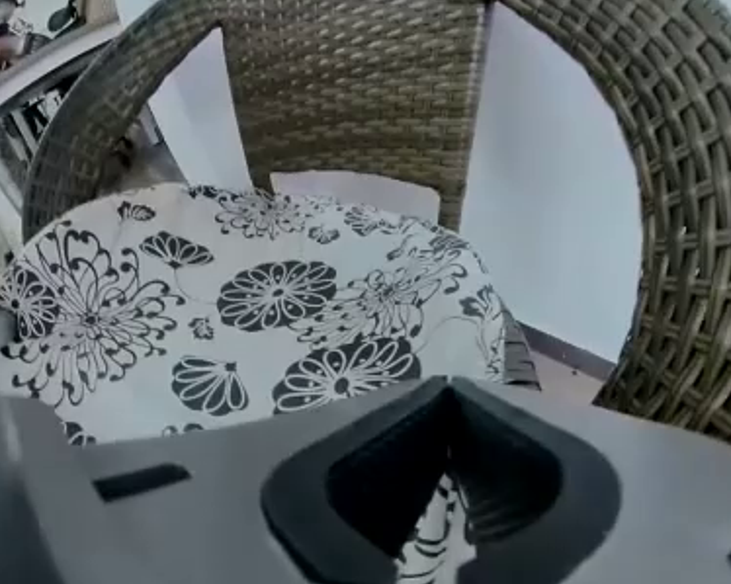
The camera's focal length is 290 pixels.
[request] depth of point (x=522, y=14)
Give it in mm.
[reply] 114
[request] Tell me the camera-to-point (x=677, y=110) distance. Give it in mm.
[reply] 60
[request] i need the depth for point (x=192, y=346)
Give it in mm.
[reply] 250
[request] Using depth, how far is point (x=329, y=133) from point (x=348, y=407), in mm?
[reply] 266
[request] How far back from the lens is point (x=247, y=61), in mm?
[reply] 245
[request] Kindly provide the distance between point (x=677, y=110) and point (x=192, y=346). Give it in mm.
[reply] 350
